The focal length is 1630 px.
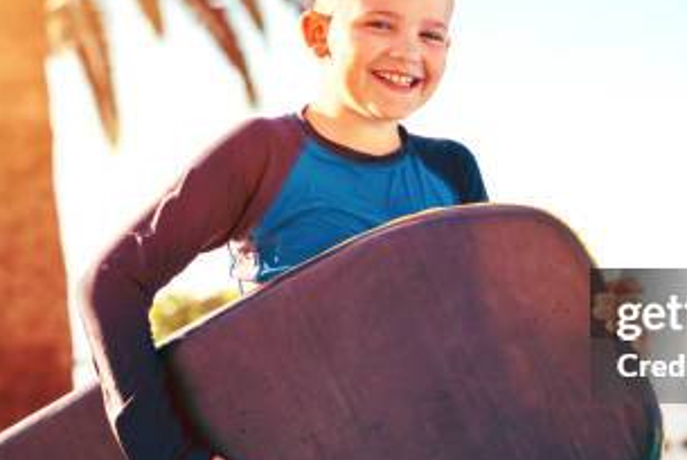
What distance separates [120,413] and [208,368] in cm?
13

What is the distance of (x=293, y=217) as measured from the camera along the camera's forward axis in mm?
1842

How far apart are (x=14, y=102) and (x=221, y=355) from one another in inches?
313

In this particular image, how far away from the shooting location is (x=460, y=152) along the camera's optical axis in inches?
79.0

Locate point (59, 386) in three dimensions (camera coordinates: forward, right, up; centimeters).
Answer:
(939, -160, -88)

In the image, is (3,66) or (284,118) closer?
(284,118)

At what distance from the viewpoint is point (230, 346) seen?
5.97 feet

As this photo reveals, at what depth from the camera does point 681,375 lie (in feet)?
7.18

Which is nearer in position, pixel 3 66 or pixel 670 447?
pixel 3 66

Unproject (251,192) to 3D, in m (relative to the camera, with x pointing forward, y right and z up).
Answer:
(1.82, -0.10, 0.04)

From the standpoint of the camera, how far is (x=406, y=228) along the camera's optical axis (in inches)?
67.4

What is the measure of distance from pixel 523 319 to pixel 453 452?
159 mm

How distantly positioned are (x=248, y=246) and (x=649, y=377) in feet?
1.64

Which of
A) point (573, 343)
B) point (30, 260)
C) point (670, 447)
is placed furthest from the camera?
point (670, 447)

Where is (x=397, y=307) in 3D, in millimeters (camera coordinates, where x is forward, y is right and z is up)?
(1726, 57, -82)

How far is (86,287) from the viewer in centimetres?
176

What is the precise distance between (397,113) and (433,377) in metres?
0.30

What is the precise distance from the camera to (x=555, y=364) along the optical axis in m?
1.67

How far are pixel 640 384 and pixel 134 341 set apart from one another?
0.53 meters

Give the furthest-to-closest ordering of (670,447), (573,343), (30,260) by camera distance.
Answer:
1. (670,447)
2. (30,260)
3. (573,343)

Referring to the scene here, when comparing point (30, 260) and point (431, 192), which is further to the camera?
point (30, 260)

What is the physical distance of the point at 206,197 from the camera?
5.82 feet

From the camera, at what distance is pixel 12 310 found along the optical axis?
9332mm
